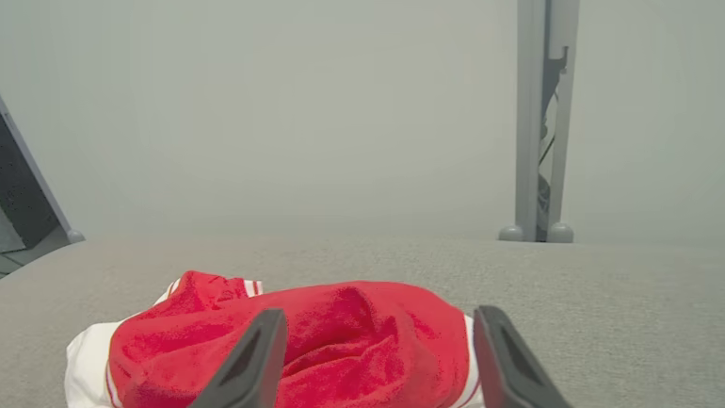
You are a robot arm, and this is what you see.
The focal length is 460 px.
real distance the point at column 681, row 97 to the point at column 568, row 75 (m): 0.15
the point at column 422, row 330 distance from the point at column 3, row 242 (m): 1.91
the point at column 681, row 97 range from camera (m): 0.62
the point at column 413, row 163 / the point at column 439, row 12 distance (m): 0.22
